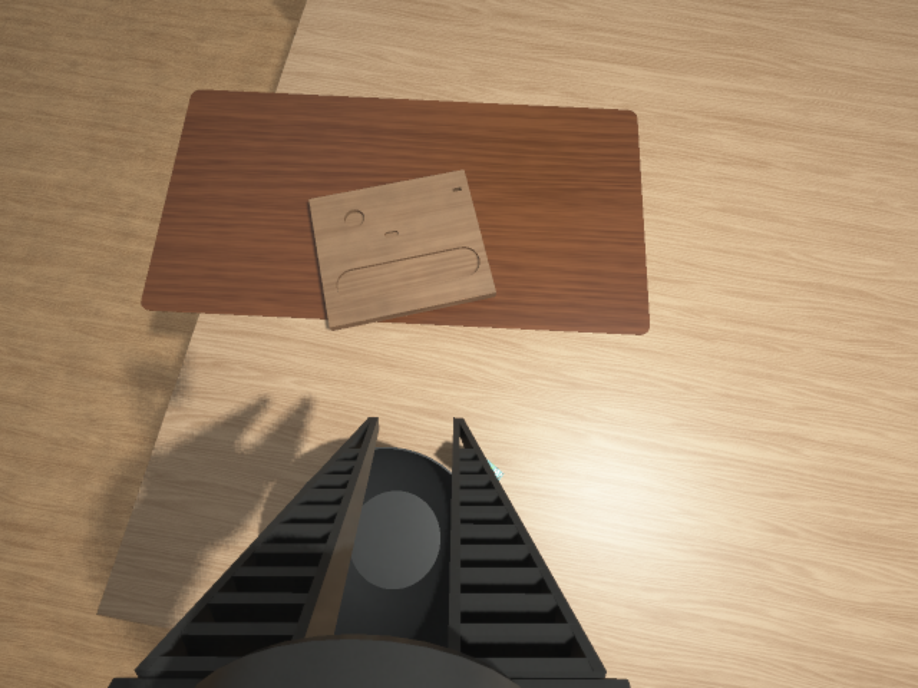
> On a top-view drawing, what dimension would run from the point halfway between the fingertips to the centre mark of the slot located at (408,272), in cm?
19.3
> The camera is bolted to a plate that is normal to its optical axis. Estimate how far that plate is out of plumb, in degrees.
75
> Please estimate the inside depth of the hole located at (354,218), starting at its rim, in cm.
0.6
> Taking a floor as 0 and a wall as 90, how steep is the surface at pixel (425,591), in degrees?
47
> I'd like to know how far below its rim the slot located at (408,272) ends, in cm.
0.5
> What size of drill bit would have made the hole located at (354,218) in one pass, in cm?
2.3
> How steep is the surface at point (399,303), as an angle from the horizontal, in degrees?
1
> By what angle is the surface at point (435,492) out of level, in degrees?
51
